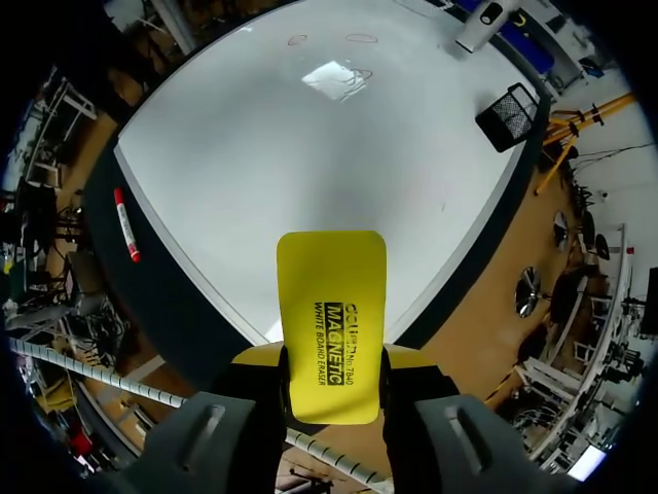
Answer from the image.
Which one is deeper in the image, the yellow eraser at (331, 310) or the point at (394, 196)?
Answer: the point at (394, 196)
What is the depth value of the point at (461, 228)?
Answer: 24.8 cm
Is the point at (510, 337) located more distant from the camera compared to the point at (283, 260)? Write 1 for yes and 0 for no.
Answer: 1
The yellow eraser at (331, 310) is how far from the point at (318, 171)?
Answer: 19.0 cm
Quick one: depth of the point at (318, 171)?
Answer: 23.6 cm
What's the z-distance of the point at (260, 331) from the camera?
Answer: 23.1 cm
